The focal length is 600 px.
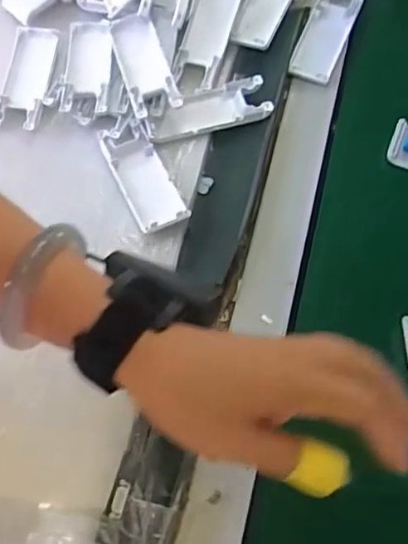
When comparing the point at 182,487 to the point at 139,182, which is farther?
the point at 139,182

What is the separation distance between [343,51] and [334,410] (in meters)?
0.367

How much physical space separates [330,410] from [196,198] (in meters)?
0.241

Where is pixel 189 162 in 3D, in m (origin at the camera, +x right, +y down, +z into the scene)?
(-0.013, -0.090, 0.498)

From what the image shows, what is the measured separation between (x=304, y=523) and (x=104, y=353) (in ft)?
0.911

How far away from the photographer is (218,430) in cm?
28.5

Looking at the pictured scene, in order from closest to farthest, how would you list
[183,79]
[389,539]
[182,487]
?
[182,487] → [389,539] → [183,79]

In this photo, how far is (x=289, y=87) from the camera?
21.49 inches

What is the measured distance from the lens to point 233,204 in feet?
1.557

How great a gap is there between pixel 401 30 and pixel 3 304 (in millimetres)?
538

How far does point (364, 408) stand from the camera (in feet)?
1.006

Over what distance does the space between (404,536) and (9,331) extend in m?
0.346

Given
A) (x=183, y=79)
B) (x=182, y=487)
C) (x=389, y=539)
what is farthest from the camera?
(x=183, y=79)

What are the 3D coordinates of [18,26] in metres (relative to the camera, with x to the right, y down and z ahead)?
(-0.172, -0.228, 0.547)

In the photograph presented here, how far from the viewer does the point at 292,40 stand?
56.1 centimetres

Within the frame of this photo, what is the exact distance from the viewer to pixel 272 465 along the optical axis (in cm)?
28.7

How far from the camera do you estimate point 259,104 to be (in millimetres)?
515

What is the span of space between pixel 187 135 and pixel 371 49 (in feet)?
0.864

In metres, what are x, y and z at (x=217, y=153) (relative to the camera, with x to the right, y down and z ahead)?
(0.010, -0.099, 0.512)

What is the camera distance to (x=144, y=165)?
0.495 metres

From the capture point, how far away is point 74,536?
37.4cm

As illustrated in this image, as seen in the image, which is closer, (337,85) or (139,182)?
(139,182)
